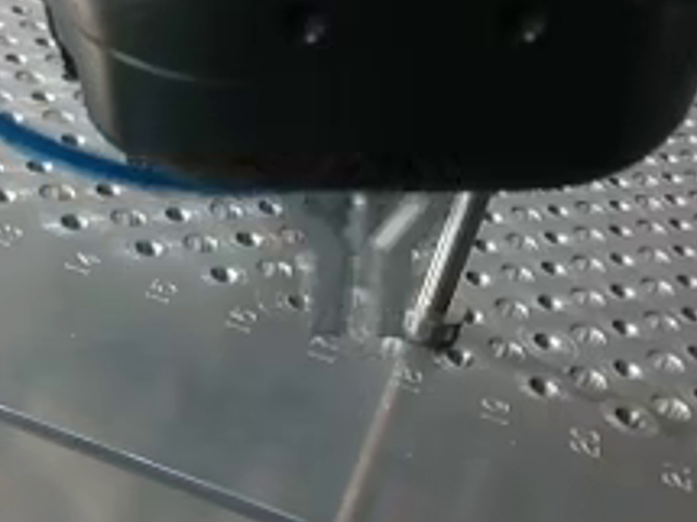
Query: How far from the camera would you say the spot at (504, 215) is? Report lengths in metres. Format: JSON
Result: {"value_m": 0.308}
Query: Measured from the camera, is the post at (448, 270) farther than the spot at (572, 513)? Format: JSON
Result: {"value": true}
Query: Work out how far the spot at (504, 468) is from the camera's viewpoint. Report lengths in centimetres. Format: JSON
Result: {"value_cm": 20.6}
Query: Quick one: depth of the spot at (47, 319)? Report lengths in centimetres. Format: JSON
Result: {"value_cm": 20.6}
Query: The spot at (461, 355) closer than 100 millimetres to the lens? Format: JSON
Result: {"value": false}
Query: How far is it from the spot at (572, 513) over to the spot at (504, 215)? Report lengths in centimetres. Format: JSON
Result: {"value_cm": 12.6}
